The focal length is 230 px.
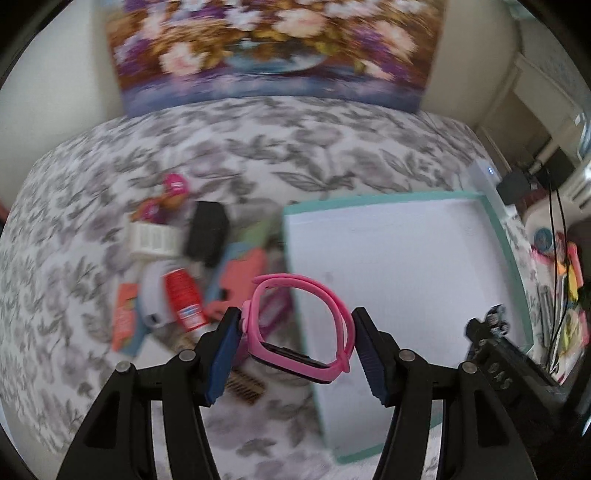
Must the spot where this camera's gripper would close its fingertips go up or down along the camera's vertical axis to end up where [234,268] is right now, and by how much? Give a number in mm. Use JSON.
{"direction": "up", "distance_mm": 22}

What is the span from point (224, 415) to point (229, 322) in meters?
0.130

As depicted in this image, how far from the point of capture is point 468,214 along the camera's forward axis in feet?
0.825

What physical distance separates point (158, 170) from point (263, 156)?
14.8 centimetres

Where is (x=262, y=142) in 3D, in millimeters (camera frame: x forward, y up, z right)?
(278, 150, -43)

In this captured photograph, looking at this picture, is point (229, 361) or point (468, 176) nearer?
point (229, 361)

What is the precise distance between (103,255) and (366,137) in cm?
39.7

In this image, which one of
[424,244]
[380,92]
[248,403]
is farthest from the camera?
[380,92]

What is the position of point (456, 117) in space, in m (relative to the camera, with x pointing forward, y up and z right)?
(0.394, 0.354, 0.420)

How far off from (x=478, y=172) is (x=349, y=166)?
243 millimetres

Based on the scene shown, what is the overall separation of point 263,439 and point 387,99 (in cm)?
52.9

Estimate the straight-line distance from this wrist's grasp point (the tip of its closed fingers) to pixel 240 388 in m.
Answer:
0.087

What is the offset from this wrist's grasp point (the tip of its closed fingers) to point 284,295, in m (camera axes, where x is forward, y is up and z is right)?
(0.064, -0.001, -0.009)

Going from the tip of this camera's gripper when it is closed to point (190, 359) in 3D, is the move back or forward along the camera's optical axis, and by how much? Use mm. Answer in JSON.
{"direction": "back", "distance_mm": 58}

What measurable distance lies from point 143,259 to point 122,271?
0.064m

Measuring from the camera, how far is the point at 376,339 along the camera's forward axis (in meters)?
0.087

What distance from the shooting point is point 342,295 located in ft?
0.668

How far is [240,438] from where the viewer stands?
149mm

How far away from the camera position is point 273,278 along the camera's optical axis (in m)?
0.126

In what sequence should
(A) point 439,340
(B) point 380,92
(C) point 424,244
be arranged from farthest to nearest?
(B) point 380,92 > (C) point 424,244 > (A) point 439,340

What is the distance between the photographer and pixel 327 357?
182 mm

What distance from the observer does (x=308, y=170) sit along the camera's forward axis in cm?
26.2

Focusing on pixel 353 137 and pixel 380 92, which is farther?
pixel 380 92

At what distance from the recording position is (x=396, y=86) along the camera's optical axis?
0.985ft

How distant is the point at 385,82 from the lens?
0.298m

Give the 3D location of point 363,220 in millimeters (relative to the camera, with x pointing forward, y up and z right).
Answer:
(234, 35, 74)
